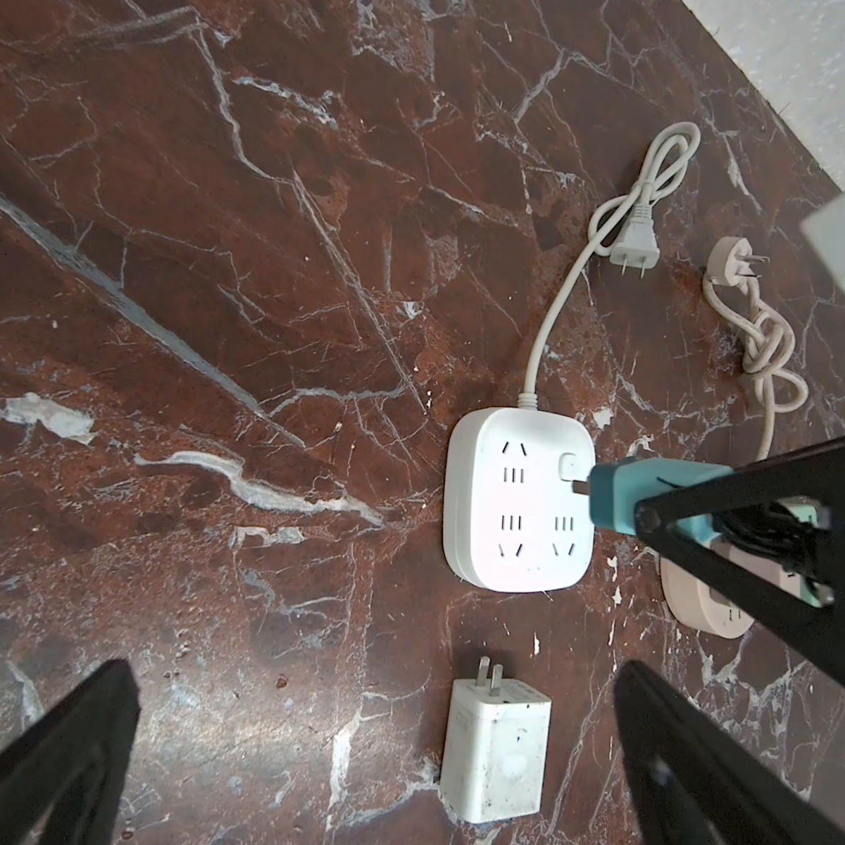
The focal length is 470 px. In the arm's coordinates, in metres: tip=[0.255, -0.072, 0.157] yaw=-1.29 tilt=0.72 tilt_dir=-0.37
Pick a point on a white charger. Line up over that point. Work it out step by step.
White charger: pixel (491, 787)
Spot straight below the gripper: (230, 561)
Offset right in the image ≈ 0.131 m
Offset up in the image ≈ -0.118 m
Image right, in the arm's axes = (cos(yaw), sin(yaw)) = (cos(-1.29), sin(-1.29)) = (0.277, -0.961)
Image up, in the arm's axes = (-sin(yaw), cos(yaw)) = (0.961, 0.277)
Move = offset right × image right + offset up × image up = 0.131 × (0.277, -0.961) + (-0.118) × (0.961, 0.277) = (-0.077, -0.159) m
New position = tip + move = (0.255, -0.072) + (-0.077, -0.159) = (0.178, -0.231) m
Length of the move = √((-0.077)² + (-0.159)²) = 0.177 m
Lined up already (within 0.02 m)? 0.177 ≥ 0.02, so no
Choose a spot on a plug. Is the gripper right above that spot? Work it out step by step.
Plug: pixel (636, 241)
Spot straight below the gripper: (230, 561)
Offset right in the image ≈ 0.275 m
Offset up in the image ≈ 0.191 m
Image right, in the arm's axes = (cos(yaw), sin(yaw)) = (cos(-1.29), sin(-1.29)) = (0.277, -0.961)
Image up, in the arm's axes = (-sin(yaw), cos(yaw)) = (0.961, 0.277)
Move = offset right × image right + offset up × image up = 0.275 × (0.277, -0.961) + 0.191 × (0.961, 0.277) = (0.260, -0.211) m
New position = tip + move = (0.255, -0.072) + (0.260, -0.211) = (0.515, -0.283) m
Length of the move = √(0.260² + (-0.211)²) = 0.335 m
Lined up (within 0.02 m)? 0.335 ≥ 0.02, so no
